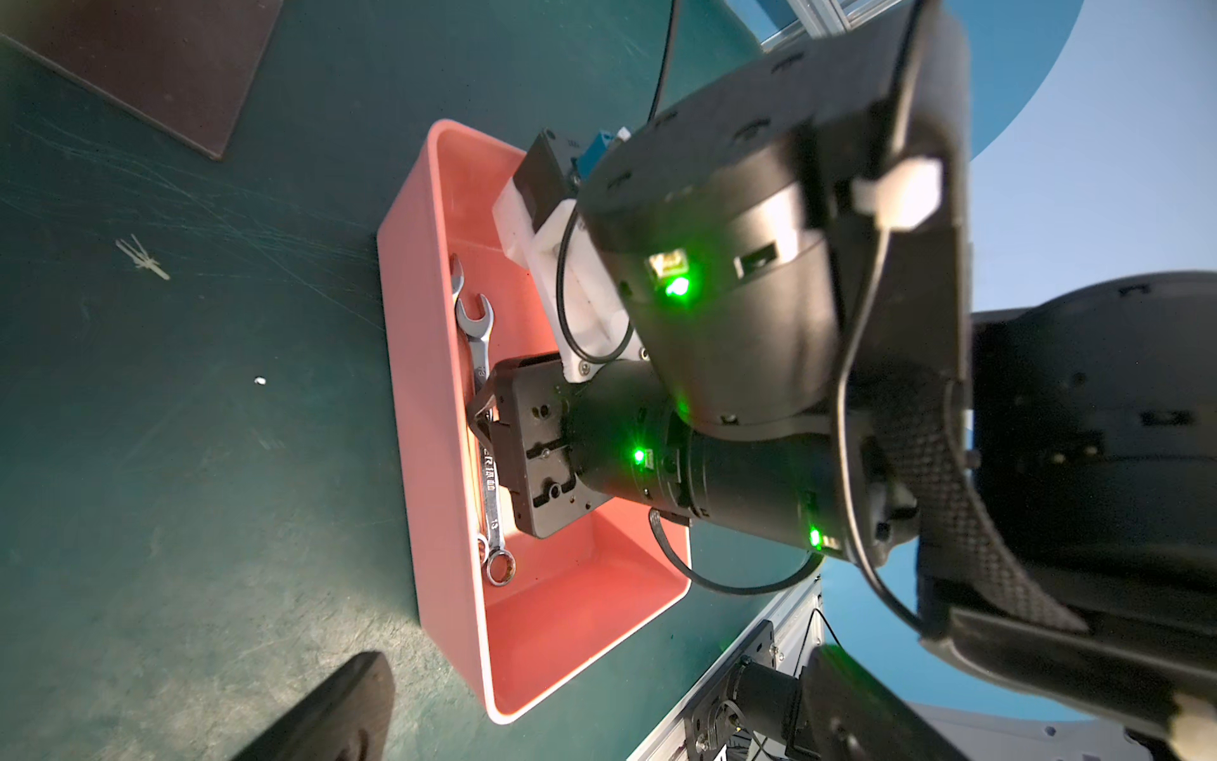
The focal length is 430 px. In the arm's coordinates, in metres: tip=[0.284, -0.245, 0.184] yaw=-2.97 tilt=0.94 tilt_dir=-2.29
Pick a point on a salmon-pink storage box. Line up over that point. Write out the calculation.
Salmon-pink storage box: at (430, 501)
Going straight down, the gripper lands at: (353, 519)
Error right in the image ≈ 0.019 m
Error up in the image ≈ 0.011 m
Image right, in the arm's axes = (cos(yaw), sin(yaw)) = (cos(-2.97), sin(-2.97)) = (-0.985, -0.171)
Image up, in the arm's axes = (-sin(yaw), cos(yaw)) = (0.171, -0.985)
Move = error right * image right + error up * image up = 0.019 * (-0.985, -0.171) + 0.011 * (0.171, -0.985) = (-0.017, -0.014) m
Target = tip + move = (0.284, -0.245) + (-0.017, -0.014) = (0.267, -0.259) m
Length of the move = sqrt((-0.017)^2 + (-0.014)^2) = 0.022 m
Lined up to begin with (within 0.02 m)? 0.022 >= 0.02, so no
